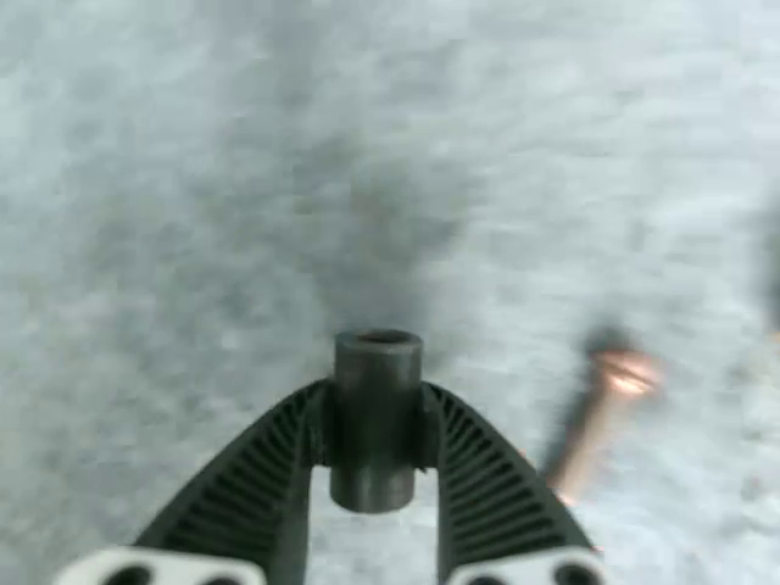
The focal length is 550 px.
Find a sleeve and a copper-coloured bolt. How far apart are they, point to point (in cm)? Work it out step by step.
Sleeve: pixel (379, 372), depth ≈ 11.4 cm
Copper-coloured bolt: pixel (603, 421), depth ≈ 16.2 cm
Gap across the image ≈ 6.7 cm
Depth gap = 16.2 - 11.4 = 4.8 cm
Total distance = √(gap across the image² + depth gap²) = √(6.7² + 4.8²) = 8.2 cm
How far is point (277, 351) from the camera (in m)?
0.158
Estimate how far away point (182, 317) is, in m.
0.157
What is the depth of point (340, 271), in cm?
16.3
